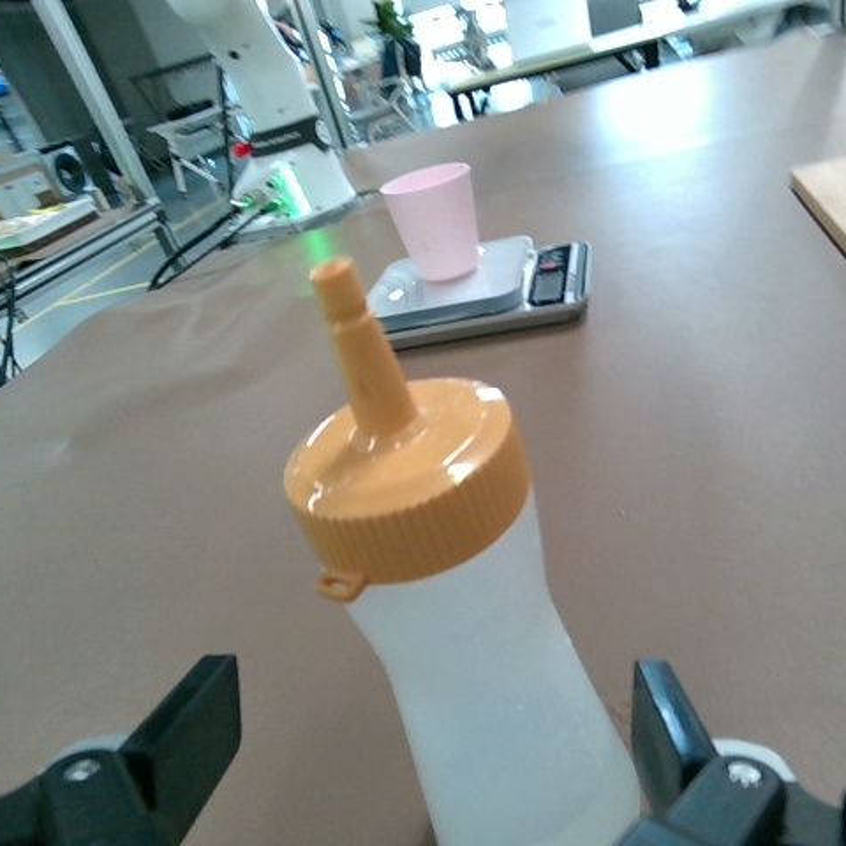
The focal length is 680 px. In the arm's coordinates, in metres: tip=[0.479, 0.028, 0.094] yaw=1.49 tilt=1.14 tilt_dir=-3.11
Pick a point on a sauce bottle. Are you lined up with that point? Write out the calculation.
Sauce bottle: pixel (474, 679)
Spot straight below the gripper: (442, 674)
Offset right in the picture ≈ 0.009 m
Offset up in the picture ≈ -0.007 m
Picture right, in the arm's axes = (cos(yaw), sin(yaw)) = (cos(1.49), sin(1.49)) = (0.081, 0.997)
Picture up, in the arm's axes = (-sin(yaw), cos(yaw)) = (-0.997, 0.081)
Move = offset right × picture right + offset up × picture up = 0.009 × (0.081, 0.997) + (-0.007) × (-0.997, 0.081) = (0.008, 0.008) m
New position = tip + move = (0.479, 0.028) + (0.008, 0.008) = (0.487, 0.036) m
Distance to move = √(0.008² + 0.008²) = 0.011 m
Lined up (within 0.02 m)? 0.011 < 0.02, so yes
